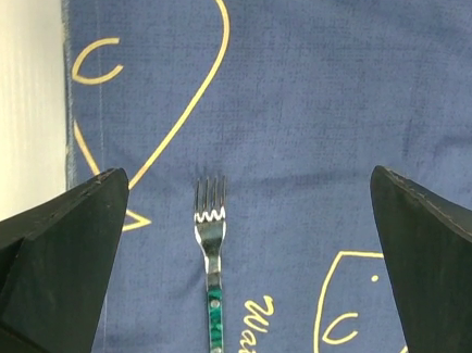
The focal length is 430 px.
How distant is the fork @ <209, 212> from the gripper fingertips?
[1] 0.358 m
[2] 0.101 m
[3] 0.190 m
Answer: 3
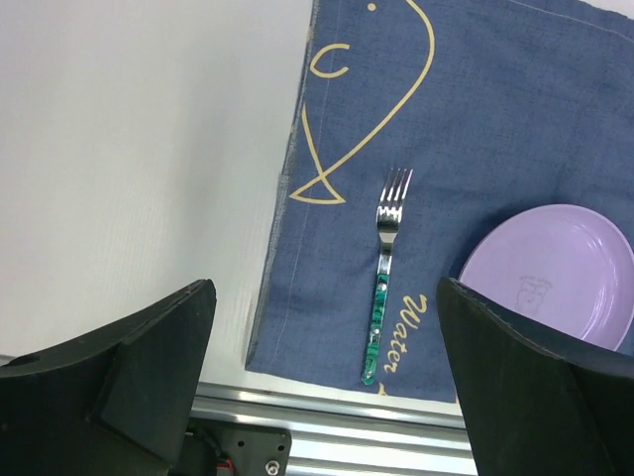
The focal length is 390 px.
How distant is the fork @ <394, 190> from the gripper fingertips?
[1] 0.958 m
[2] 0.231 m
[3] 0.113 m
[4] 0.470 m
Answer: 2
